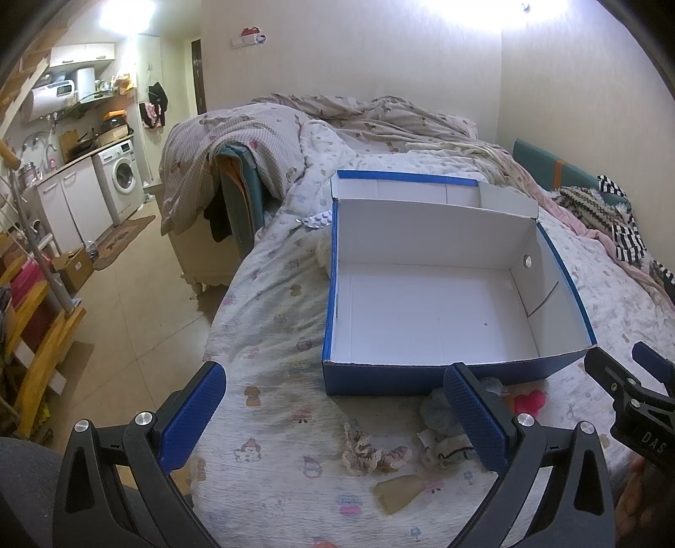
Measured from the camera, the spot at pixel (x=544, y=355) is 296 millimetres away.
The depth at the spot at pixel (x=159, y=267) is 1324 millimetres.
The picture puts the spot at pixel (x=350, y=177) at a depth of 540 millimetres.
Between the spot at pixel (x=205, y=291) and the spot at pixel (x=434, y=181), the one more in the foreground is the spot at pixel (x=434, y=181).
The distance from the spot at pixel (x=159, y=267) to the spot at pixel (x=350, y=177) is 1361 millimetres.
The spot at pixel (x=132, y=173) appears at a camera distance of 1999 millimetres.
